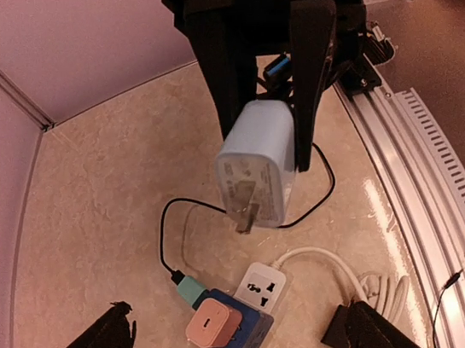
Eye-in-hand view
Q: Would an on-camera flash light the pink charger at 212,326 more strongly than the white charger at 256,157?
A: No
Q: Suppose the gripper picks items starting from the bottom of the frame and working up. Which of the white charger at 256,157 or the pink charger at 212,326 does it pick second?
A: The white charger
